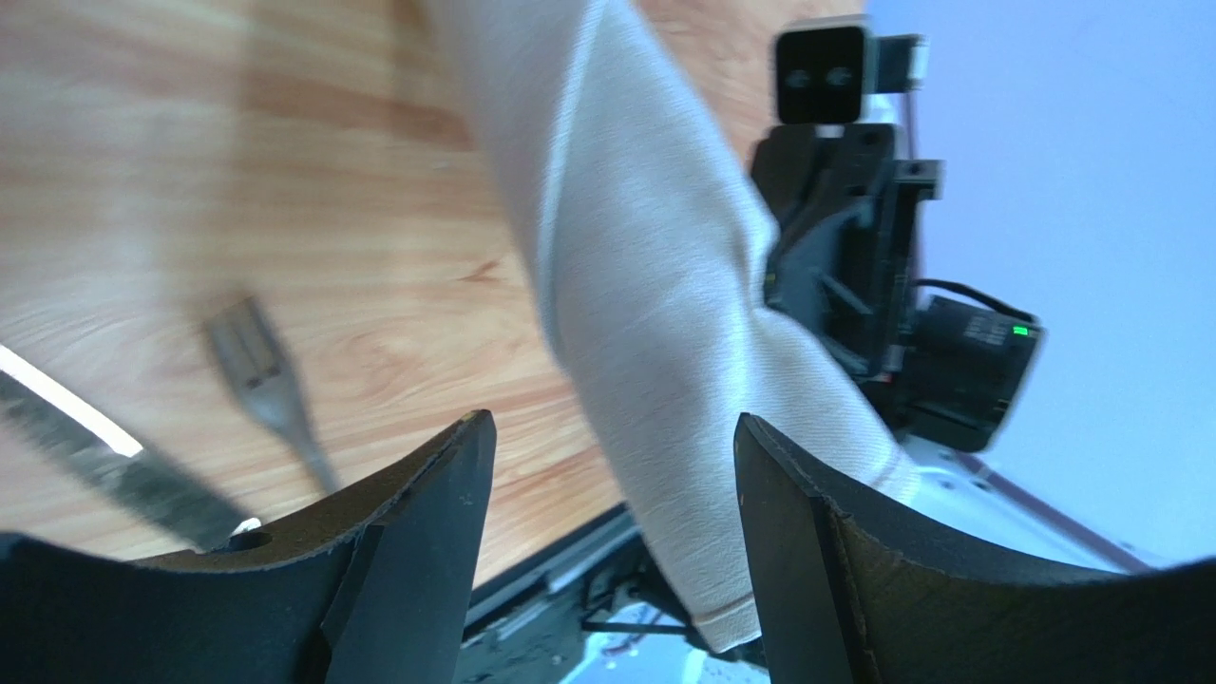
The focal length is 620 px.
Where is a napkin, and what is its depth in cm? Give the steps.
Location: (671, 314)
Endpoints: (548, 343), (770, 216)
Size in pixels = √((770 - 548)² + (343 - 216)²) = 256 px
True size ≈ 7.6 cm
Depth = focal length × true size / size in pixels = 620 × 7.6 / 256 = 18.4 cm
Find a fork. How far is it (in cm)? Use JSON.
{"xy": [263, 385], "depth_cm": 22.5}
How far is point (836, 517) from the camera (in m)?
0.09
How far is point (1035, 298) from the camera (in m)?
0.65
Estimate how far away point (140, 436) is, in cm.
19.9
